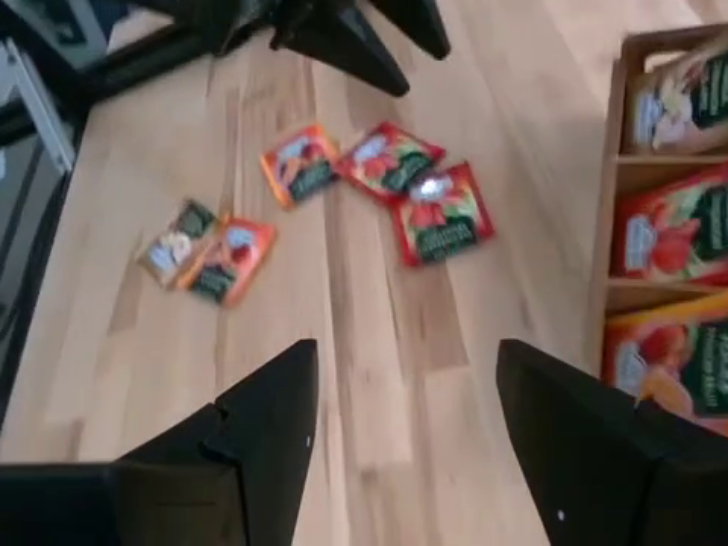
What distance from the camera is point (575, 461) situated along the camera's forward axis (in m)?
0.074

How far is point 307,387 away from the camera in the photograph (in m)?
0.092

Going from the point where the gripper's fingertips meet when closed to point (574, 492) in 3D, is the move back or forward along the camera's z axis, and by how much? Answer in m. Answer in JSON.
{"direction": "back", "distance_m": 0.034}

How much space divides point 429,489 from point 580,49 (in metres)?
0.345

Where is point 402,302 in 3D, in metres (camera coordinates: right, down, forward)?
(0.027, 0.020, 0.338)

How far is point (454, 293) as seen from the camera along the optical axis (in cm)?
32.6

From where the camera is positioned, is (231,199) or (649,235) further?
(231,199)

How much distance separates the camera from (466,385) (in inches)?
11.61

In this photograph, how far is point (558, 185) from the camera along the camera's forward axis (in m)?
0.335

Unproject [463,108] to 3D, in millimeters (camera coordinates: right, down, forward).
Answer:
(81, -134, 401)

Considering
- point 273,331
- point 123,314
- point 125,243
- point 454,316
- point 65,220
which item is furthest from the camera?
point 65,220

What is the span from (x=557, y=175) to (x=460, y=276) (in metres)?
0.099

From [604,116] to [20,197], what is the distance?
8.679 ft

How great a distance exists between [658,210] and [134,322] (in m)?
0.399

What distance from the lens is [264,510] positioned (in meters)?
0.069

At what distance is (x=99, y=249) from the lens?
0.492m

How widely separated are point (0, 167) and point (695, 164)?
3.062 metres

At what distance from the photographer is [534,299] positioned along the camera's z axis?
304 mm

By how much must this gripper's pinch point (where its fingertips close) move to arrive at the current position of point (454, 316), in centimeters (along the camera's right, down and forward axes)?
(4.7, 0.9, 21.0)

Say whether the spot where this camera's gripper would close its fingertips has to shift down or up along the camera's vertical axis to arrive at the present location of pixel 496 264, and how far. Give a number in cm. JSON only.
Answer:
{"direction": "up", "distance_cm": 2.4}

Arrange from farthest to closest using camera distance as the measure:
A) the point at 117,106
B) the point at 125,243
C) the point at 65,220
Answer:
the point at 117,106 > the point at 65,220 > the point at 125,243

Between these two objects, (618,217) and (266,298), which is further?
(266,298)

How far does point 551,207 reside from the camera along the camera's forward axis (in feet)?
1.082

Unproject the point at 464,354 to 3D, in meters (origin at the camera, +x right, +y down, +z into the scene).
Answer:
(0.062, 0.050, 0.304)

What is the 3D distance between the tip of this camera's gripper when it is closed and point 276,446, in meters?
0.044

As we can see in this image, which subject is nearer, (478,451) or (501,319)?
(478,451)

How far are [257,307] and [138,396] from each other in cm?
11.7
